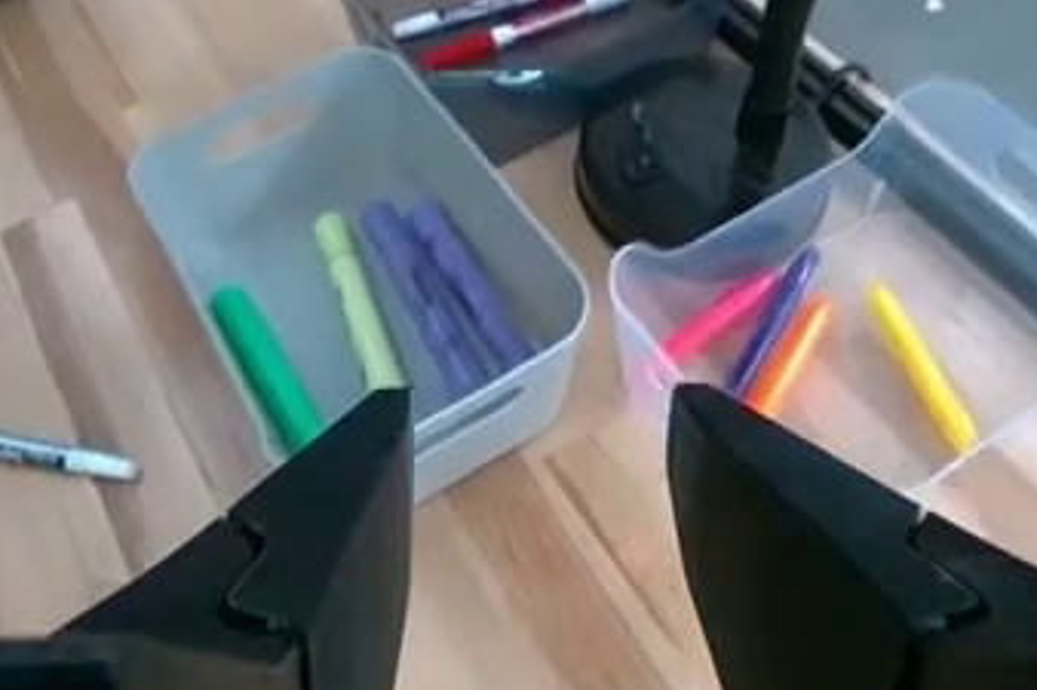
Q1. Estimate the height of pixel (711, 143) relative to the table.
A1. About 2.9 cm.

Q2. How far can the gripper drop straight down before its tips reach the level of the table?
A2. About 30.8 cm.

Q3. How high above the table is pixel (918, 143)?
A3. About 4.6 cm.

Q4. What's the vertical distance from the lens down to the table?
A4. About 40.8 cm.

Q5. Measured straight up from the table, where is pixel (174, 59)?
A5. About 0.0 cm.

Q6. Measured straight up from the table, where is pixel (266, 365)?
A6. About 1.9 cm.

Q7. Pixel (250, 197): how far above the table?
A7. About 3.2 cm.

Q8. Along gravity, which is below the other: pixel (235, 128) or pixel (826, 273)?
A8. Pixel (826, 273).

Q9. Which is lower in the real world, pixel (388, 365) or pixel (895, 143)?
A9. Pixel (388, 365).

